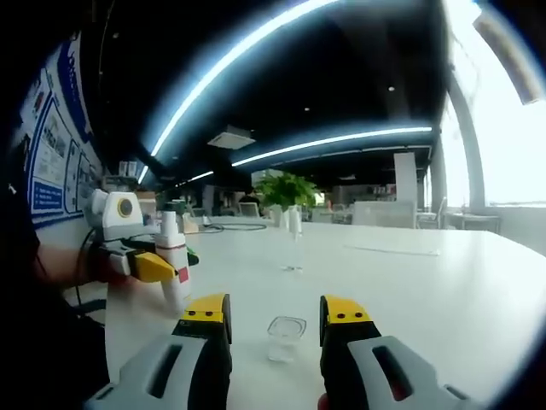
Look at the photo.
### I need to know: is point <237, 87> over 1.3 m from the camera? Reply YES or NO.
YES.

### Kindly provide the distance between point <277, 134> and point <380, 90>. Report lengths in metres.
2.418 m.

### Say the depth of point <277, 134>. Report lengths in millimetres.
3856 mm.

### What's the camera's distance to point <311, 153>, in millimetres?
4842 mm.

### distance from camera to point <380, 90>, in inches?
83.3 in.

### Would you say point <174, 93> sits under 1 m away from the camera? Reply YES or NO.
NO.

